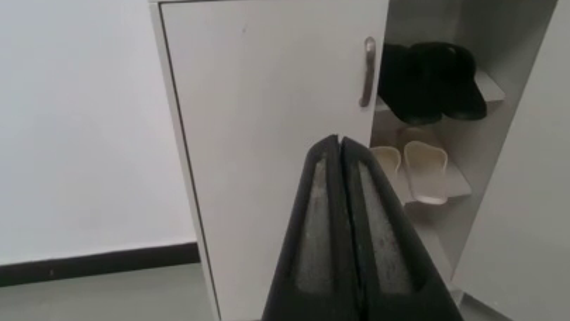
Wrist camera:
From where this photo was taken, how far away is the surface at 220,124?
0.565 m
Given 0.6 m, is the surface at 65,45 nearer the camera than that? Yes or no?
no
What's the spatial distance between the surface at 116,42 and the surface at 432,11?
0.555 m
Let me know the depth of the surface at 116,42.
0.775 m
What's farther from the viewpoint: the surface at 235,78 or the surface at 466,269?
the surface at 466,269
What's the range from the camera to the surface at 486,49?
0.751 m
